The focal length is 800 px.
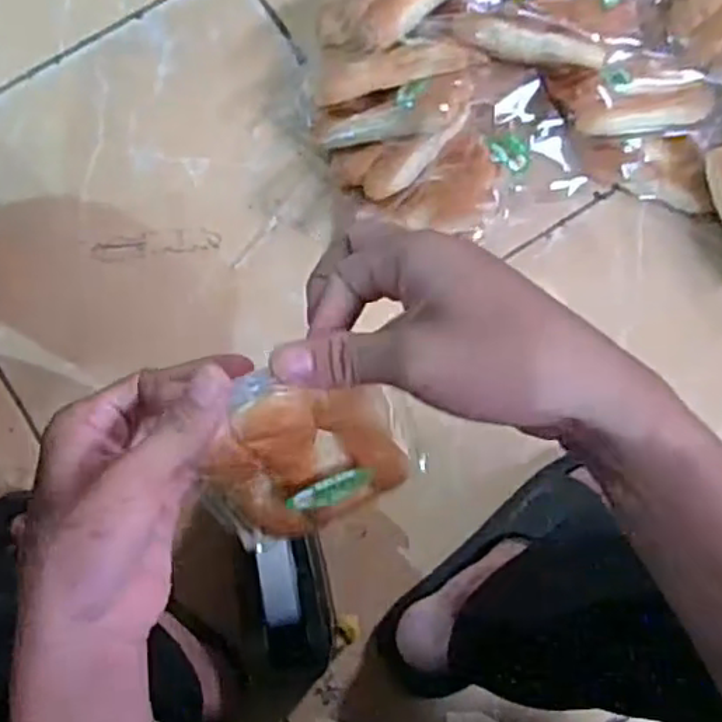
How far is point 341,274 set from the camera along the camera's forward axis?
34.7 cm

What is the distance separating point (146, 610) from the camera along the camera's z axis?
1.065 ft

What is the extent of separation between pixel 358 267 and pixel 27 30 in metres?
0.643

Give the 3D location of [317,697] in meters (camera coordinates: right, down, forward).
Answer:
(-0.039, 0.298, 0.676)

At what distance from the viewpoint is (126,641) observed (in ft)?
1.032

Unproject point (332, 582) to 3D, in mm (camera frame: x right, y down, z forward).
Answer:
(-26, 200, 697)

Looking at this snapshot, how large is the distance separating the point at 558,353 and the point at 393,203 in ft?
1.500

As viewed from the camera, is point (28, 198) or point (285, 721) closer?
point (285, 721)

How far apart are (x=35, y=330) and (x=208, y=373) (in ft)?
1.601

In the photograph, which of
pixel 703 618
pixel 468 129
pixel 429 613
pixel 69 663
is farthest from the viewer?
pixel 468 129

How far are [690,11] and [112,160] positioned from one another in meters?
0.566

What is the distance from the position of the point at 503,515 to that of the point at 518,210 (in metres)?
0.286

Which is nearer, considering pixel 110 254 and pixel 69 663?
pixel 69 663

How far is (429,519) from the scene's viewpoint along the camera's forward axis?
729 millimetres

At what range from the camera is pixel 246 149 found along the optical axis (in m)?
0.791

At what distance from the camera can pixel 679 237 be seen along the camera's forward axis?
80.3 cm

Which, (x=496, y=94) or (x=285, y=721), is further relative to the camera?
(x=496, y=94)

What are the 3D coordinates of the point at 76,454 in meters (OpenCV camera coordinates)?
(-0.117, 0.039, 0.319)

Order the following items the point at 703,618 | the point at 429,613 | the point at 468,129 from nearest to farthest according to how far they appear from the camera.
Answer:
the point at 703,618, the point at 429,613, the point at 468,129

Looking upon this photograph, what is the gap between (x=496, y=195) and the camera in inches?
30.23

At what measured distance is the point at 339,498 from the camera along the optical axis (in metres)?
0.411

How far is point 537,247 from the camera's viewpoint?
0.804 meters

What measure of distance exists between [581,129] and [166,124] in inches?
15.28
